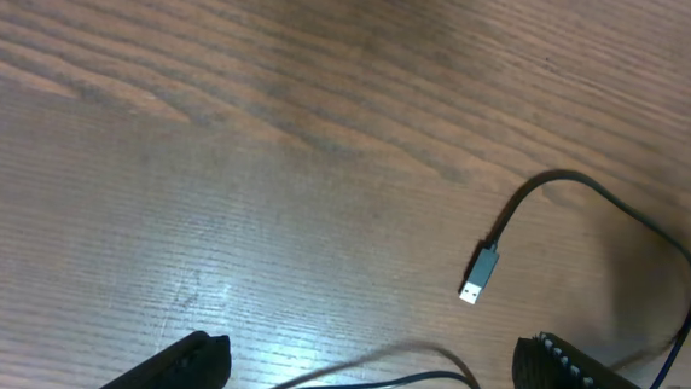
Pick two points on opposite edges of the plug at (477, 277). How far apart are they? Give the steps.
True size: about 4.6 cm
Opposite edges: (465, 301), (495, 244)
Size in pixels = sqrt((495 - 465)^2 + (301 - 244)^2) = 64 px
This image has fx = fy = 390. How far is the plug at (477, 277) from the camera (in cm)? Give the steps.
Distance from the camera = focal length * true size / size in pixels = 390 * 4.6 / 64 = 28.0 cm
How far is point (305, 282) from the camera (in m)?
0.258
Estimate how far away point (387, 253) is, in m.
0.267
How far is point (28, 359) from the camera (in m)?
0.230
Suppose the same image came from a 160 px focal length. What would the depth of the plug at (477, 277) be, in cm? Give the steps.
Distance from the camera = focal length * true size / size in pixels = 160 * 4.6 / 64 = 11.5 cm
